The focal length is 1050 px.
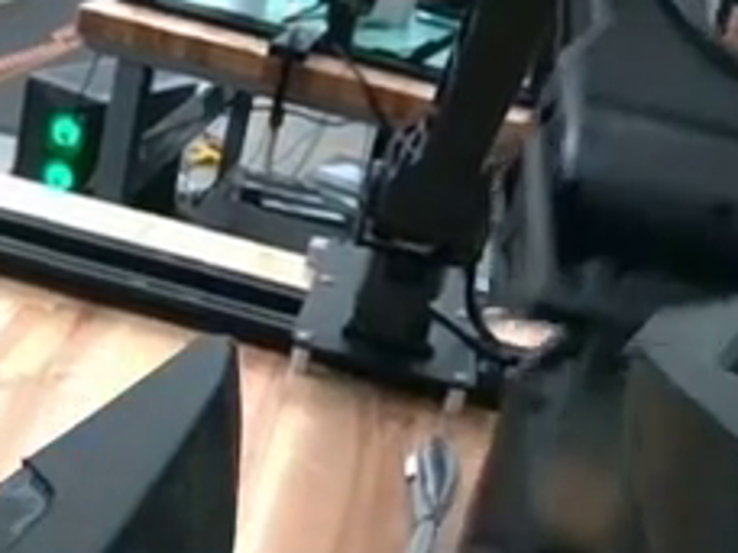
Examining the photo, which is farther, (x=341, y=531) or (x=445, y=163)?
(x=445, y=163)

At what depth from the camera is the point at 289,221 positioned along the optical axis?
2487 mm

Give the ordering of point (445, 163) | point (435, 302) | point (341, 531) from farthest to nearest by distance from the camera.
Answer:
point (435, 302)
point (445, 163)
point (341, 531)

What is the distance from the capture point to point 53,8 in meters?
4.898

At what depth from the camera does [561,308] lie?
0.874ft

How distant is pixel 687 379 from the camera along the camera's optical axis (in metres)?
0.094

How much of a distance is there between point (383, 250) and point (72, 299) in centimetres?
21.4

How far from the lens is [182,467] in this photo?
0.265ft

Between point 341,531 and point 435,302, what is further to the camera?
point 435,302

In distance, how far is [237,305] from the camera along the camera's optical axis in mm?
735

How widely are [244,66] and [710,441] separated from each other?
163.4cm

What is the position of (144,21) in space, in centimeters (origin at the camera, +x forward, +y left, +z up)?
(166.2, 36.2, 41.2)

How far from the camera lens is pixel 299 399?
26.28 inches

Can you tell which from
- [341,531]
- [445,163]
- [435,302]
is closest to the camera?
[341,531]

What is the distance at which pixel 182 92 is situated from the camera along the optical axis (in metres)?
2.250

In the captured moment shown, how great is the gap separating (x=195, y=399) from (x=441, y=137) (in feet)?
1.768

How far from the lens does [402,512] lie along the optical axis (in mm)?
584

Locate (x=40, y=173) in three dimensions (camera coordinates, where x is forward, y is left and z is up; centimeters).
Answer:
(235.2, 74.1, 23.5)

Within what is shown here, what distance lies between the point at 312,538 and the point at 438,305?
0.220 meters

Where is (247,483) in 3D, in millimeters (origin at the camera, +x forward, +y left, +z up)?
(572, 65, -111)

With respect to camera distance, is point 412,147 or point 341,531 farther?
point 412,147

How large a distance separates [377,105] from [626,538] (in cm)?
139.4
